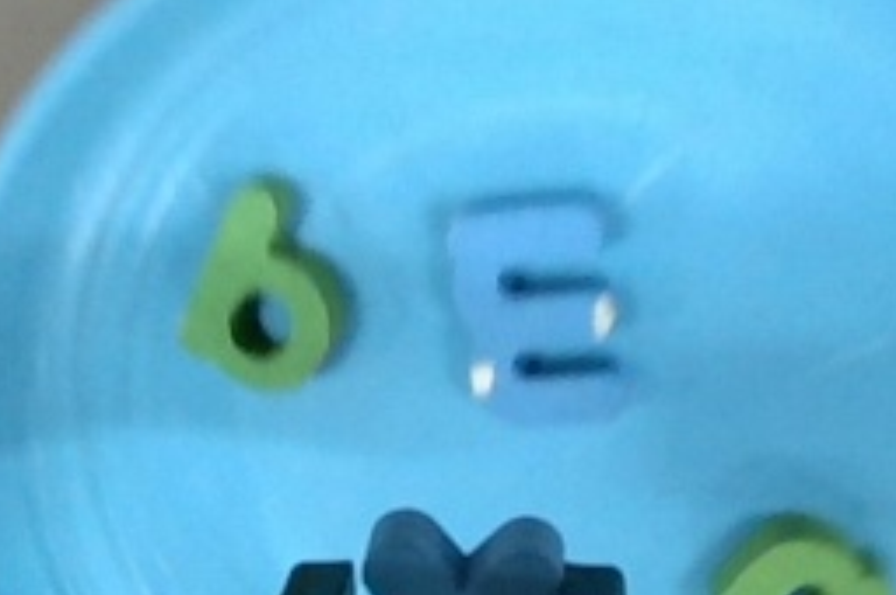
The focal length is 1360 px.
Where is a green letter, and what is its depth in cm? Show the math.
Location: (264, 320)
Endpoints: (208, 261), (345, 314)
Span in the image = sqrt((345 - 208)^2 + (314 - 261)^2) = 147 px
Physical span ≈ 2.3 cm
Depth = focal length * physical span / span in the image = 1360 * 2.3 / 147 = 21.3 cm
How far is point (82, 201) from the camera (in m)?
0.212
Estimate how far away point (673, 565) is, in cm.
22.8
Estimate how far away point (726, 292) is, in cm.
21.2
